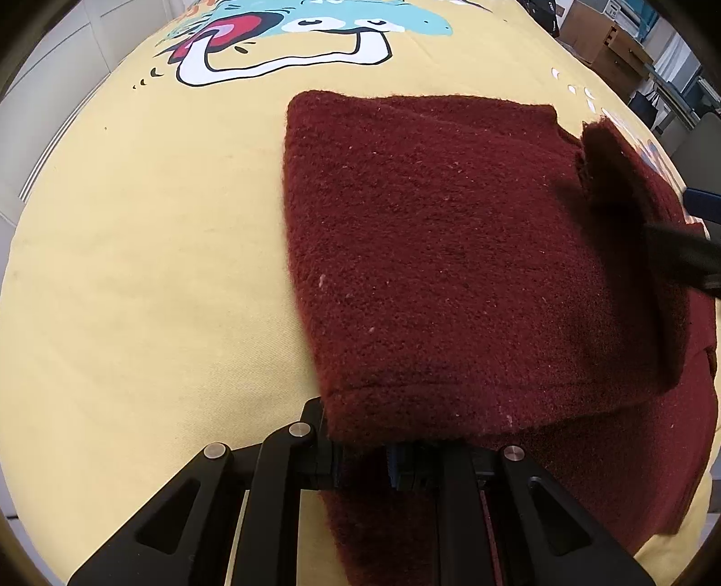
Prompt: Tell me how far into the scene the surface at (369,354) sits, measured from the camera. Tell me briefly.
Response: Close to 3.6 inches.

Prompt: Tell me how far into the scene the yellow cloth at (133,251) sits, measured from the camera. Tell me briefly.
Response: Close to 5.1 inches.

Prompt: Tell me how far into the scene the surface at (415,434) sits, measured from the camera. Tell me briefly.
Response: Close to 2.8 inches.

Prompt: Tell me how far into the scene the surface at (164,145) sits, measured from the camera. Tell me briefly.
Response: Close to 6.4 inches.

